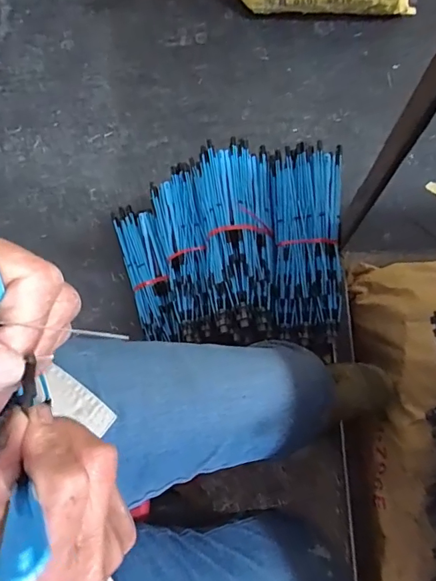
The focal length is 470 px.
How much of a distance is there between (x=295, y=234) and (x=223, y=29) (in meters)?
0.697

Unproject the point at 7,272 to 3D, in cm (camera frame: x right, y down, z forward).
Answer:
(-7.1, -0.6, 15.7)

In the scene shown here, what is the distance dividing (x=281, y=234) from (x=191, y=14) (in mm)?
729

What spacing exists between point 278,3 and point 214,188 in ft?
1.949

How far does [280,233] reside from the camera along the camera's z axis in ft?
2.495

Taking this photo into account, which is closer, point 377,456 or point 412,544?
point 412,544

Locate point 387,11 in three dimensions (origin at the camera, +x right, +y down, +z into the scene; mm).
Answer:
(393, -646, 1081)

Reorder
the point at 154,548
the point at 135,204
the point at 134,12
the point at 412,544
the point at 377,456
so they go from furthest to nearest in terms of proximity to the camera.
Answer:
the point at 134,12 → the point at 135,204 → the point at 377,456 → the point at 412,544 → the point at 154,548

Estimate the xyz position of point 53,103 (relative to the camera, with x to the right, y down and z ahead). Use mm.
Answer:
(-391, -445, 1112)

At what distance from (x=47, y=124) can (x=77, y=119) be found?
7.1cm

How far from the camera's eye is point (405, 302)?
811 millimetres

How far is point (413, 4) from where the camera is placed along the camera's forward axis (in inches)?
44.88

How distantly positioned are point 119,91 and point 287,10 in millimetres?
451

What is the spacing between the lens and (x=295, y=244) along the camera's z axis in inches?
29.37

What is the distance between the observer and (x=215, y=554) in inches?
16.57

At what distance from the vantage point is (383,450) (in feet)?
2.650

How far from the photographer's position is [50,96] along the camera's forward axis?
1127 mm

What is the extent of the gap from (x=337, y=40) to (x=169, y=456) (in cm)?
110.7

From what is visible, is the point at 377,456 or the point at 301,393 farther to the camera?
the point at 377,456

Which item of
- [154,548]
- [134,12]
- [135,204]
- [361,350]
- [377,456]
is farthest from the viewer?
[134,12]

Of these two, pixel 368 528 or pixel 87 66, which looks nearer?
pixel 368 528

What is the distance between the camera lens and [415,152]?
1.090 m

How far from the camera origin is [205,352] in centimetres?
44.1
